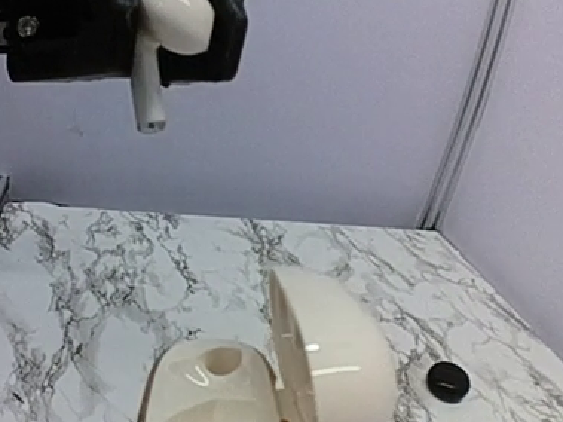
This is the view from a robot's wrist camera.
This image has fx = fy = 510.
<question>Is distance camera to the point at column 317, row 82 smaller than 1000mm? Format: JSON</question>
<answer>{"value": true}</answer>
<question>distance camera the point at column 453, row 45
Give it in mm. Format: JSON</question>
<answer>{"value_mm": 794}</answer>
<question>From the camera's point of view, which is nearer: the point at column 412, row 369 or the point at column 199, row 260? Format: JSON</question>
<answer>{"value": "point at column 412, row 369"}</answer>
